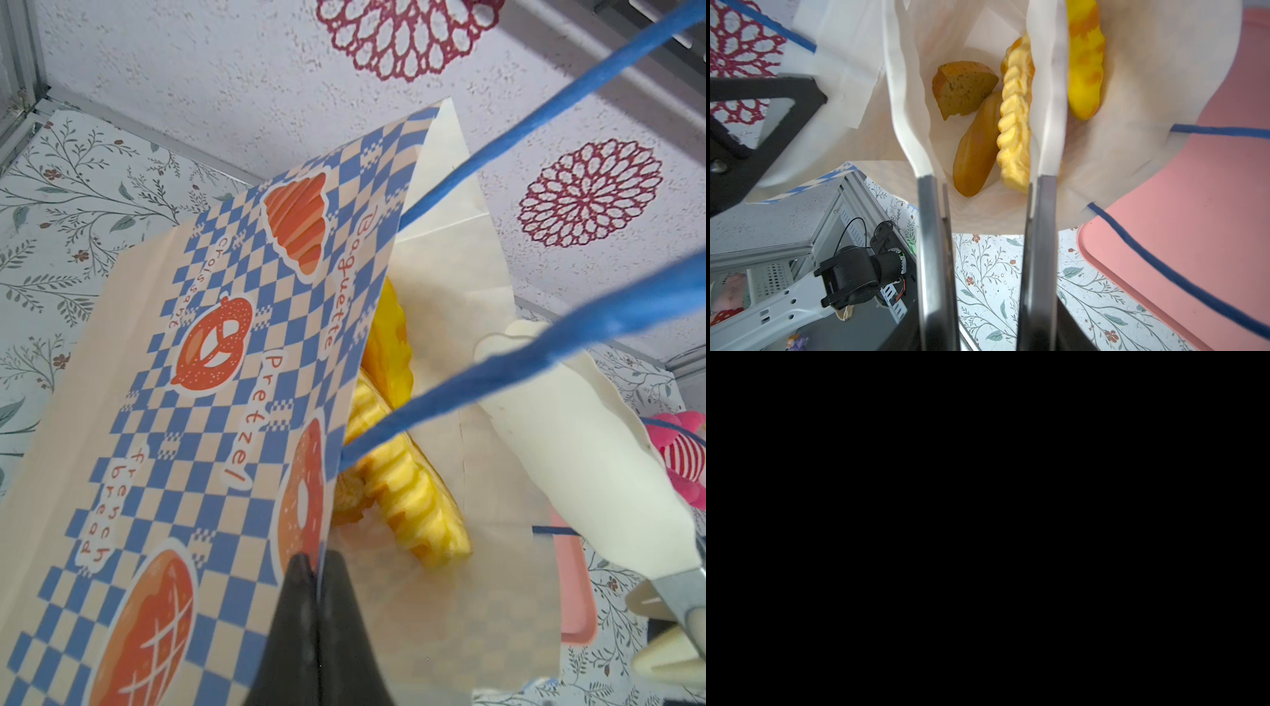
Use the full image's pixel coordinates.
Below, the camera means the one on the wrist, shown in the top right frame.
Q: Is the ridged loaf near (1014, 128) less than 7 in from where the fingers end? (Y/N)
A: Y
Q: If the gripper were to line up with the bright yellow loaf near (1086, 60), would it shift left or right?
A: Right!
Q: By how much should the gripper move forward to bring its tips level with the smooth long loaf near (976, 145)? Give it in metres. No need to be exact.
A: Close to 0.13 m.
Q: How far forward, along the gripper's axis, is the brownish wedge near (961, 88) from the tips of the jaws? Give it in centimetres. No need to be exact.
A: Estimated 15 cm.
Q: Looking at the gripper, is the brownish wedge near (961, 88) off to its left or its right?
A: left
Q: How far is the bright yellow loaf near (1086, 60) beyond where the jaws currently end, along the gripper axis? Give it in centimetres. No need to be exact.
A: Roughly 13 cm ahead of the tips.
